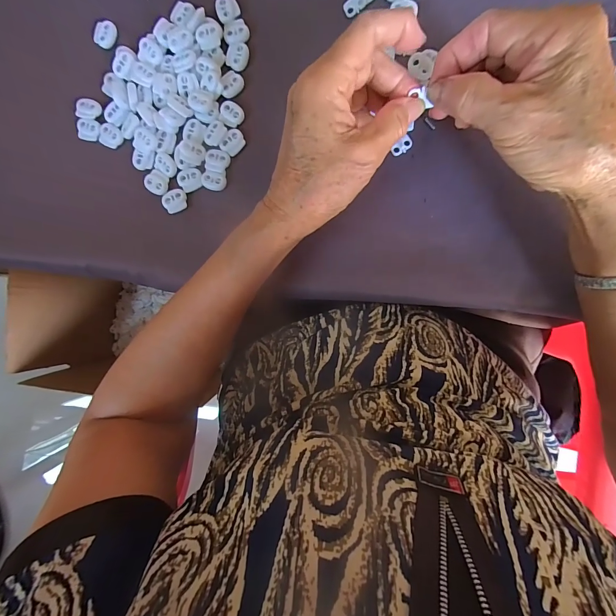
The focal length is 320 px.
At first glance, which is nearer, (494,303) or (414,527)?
(414,527)

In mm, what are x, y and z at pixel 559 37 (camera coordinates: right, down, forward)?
(126, -136, 161)

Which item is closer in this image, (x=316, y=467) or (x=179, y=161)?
(x=316, y=467)

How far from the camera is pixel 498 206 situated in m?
0.266

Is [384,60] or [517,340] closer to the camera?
[384,60]

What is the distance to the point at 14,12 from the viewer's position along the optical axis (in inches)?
20.51

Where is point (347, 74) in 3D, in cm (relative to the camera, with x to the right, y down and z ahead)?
(2.2, -12.9, 17.8)

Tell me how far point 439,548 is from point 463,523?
0.022m

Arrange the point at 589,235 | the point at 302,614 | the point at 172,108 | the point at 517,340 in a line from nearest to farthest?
the point at 302,614 < the point at 589,235 < the point at 172,108 < the point at 517,340

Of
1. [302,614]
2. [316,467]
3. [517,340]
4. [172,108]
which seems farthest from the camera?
[517,340]

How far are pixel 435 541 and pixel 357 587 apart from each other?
44 millimetres

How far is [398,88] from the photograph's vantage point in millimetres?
207

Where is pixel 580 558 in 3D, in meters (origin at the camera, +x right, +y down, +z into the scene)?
(0.132, 0.122, 0.157)

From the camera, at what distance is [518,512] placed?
0.571 feet

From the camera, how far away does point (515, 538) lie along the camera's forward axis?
16.0 centimetres

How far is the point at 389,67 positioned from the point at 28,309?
712mm

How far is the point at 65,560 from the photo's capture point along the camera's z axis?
15.7 cm

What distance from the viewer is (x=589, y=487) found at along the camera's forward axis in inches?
11.59

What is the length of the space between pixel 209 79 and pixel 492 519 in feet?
1.223

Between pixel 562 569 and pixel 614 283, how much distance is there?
6.63 inches

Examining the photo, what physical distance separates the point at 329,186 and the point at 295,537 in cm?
18.7

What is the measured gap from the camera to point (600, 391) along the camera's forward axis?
26.6cm

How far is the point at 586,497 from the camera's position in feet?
0.970
